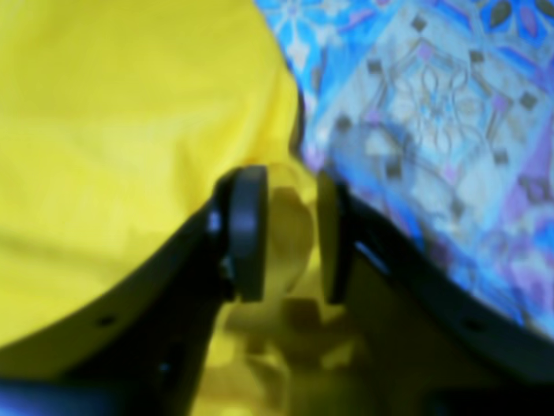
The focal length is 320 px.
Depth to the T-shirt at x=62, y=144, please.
roughly 15 cm

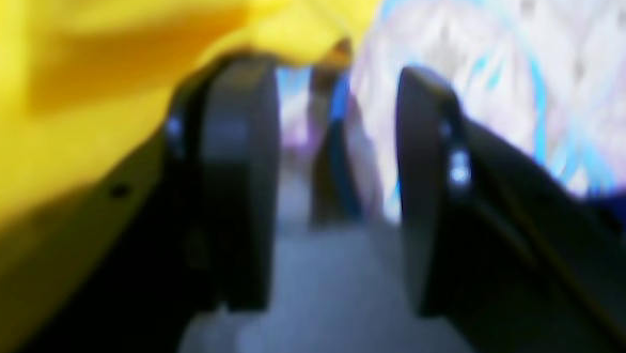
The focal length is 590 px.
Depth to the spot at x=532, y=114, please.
roughly 20 cm

